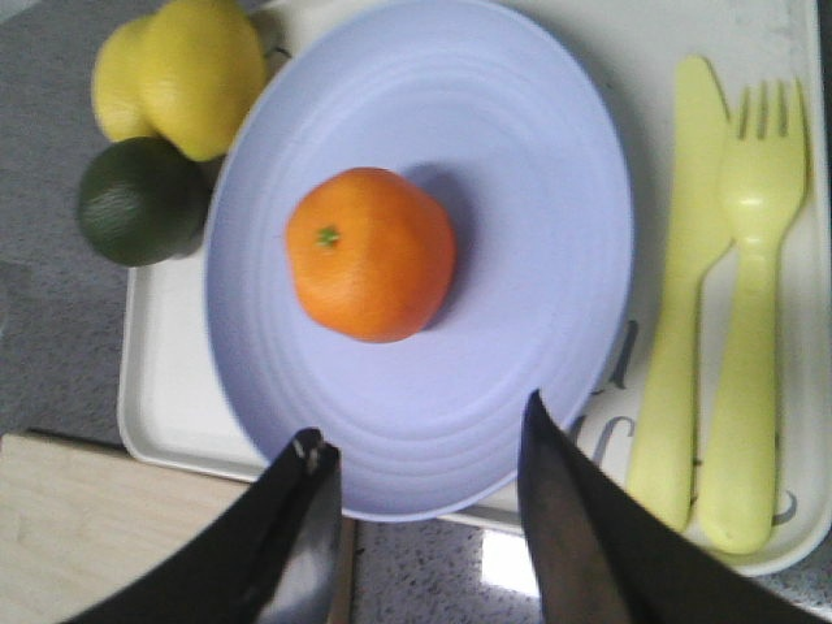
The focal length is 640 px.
**Say whether the plate @ (455, 94) is less than 150 mm from the pincer tips. Return a boolean.**
false

**Are the gripper and the orange @ (371, 243) aligned to within 40 mm? Return a boolean.**
true

**By how much should the gripper move forward to bring its tips level with the wooden cutting board @ (91, 516)?**
Around 220 mm to go.

**In the image seen by the wrist camera, must the arm shift upward or downward to aim at the wooden cutting board @ (91, 516)?**
Down in the wrist-cam view.

**what's the side-to-side gap from the fingers to the white tray @ (177, 421)**
For the white tray @ (177, 421): 142 mm left.

